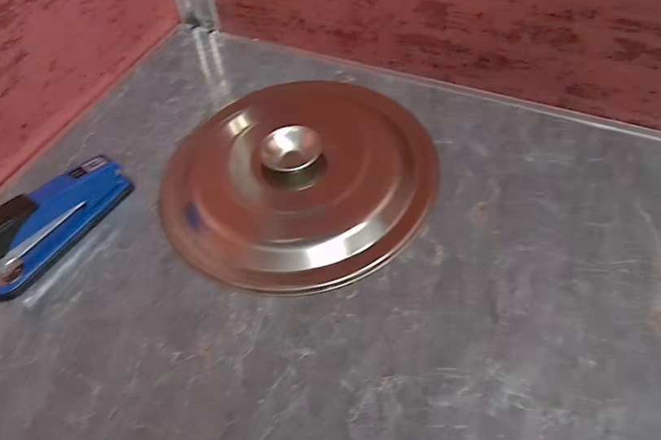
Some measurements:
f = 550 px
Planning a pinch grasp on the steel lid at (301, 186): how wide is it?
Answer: 26.1 centimetres
